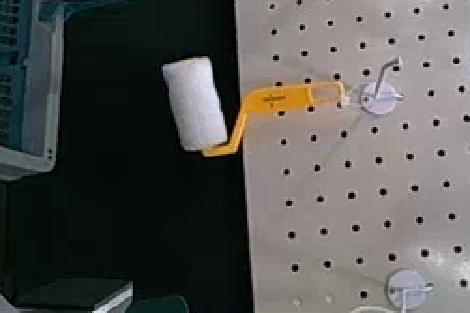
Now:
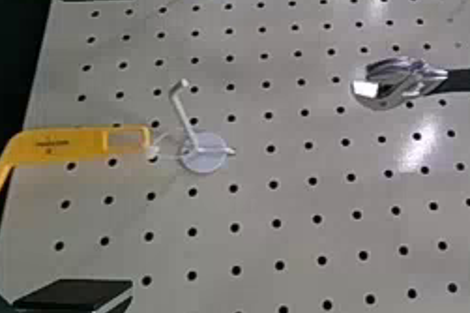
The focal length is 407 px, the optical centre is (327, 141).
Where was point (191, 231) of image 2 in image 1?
[378, 159]
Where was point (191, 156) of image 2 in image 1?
[371, 102]
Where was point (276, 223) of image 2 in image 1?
[441, 153]
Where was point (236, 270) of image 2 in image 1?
[415, 188]
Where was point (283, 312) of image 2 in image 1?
[452, 217]
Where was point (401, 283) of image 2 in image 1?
out of view
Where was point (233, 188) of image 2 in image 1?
[405, 126]
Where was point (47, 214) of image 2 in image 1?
[273, 149]
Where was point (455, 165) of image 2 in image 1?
out of view
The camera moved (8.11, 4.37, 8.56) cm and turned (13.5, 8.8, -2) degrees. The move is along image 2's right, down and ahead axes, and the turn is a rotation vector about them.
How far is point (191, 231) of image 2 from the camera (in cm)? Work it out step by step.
In image 1: (378, 159)
Lens distortion: small
Without the rotation = (378, 159) rotated by (-13.5, -8.8, 2) degrees = (313, 258)
Disparity in x = 313 − 191 = 122 px
Pixels from centre = 313 − 327 = -14 px
Depth = (focal length × move right − pixels from centre × move ahead) / disparity = (407 × 8.11 − (-14) × 8.56) / 122 = (3300.77 − (-119.84)) / 122 = 3420.61 / 122 = 28.0 cm
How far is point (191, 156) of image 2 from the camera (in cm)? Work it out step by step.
In image 1: (371, 102)
Lens distortion: small
Without the rotation = (371, 102) rotated by (-13.5, -8.8, 2) degrees = (308, 199)
Disparity in x = 308 − 191 = 117 px
Pixels from centre = 308 − 327 = -19 px
Depth = (focal length × move right − pixels from centre × move ahead) / disparity = (407 × 8.11 − (-19) × 8.56) / 117 = (3300.77 − (-162.64)) / 117 = 3463.41 / 117 = 29.6 cm
